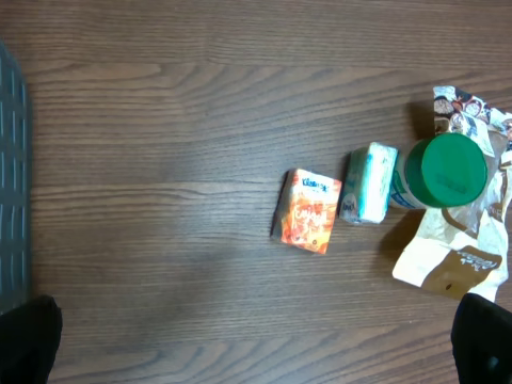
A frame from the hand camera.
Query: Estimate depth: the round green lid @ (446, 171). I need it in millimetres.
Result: 299 millimetres
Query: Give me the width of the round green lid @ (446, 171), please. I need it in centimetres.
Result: 6.8 centimetres
